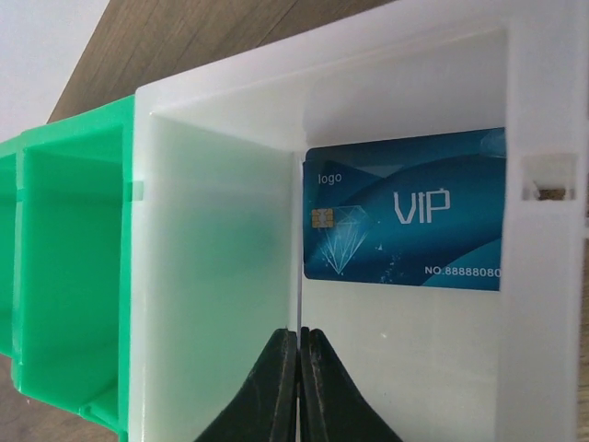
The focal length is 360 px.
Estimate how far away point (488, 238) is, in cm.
12.0
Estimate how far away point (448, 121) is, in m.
0.117
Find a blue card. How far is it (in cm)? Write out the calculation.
Position in the image: (406, 212)
Edges: (404, 139), (404, 284)
Size in the image = 284 - 139 = 145 px
Physical size ~ 5.6 cm
Distance from the camera = focal length * physical size / size in the image = 360 * 5.6 / 145 = 13.9 cm
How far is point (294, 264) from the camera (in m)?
0.175
